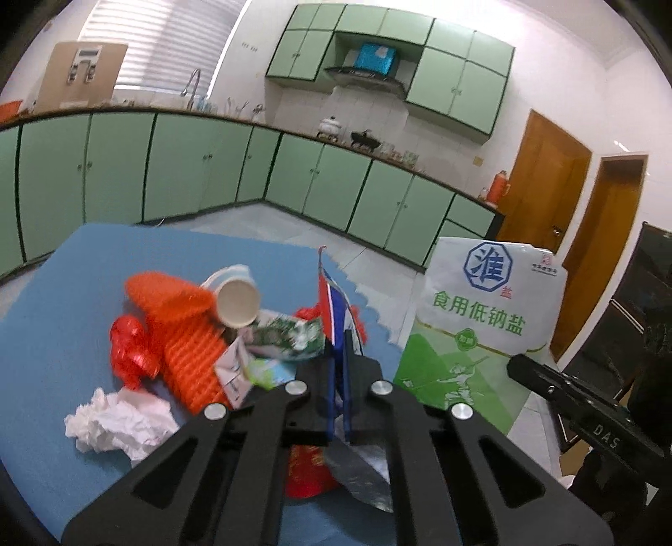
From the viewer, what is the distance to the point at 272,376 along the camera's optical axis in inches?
7.53

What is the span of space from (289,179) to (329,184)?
411mm

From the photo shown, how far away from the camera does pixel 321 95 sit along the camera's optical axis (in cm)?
239.4

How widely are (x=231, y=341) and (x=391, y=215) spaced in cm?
201.3

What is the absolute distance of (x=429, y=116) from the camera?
1.921 m

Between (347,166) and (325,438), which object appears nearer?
(325,438)

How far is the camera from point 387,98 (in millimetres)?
2191

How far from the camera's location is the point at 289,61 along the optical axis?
1.949 metres

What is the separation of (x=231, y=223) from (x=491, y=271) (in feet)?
6.375

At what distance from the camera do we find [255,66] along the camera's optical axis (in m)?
1.893

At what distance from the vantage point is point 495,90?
57.37 inches

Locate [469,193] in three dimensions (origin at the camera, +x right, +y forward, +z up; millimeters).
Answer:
(1312, 2262, 832)

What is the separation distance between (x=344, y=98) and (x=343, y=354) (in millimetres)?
2973

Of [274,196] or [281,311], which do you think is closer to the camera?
[281,311]

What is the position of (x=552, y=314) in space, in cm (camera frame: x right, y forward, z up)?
(14.8, 13.2, -2.6)

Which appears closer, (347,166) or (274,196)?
(347,166)

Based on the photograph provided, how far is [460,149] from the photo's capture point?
2142mm
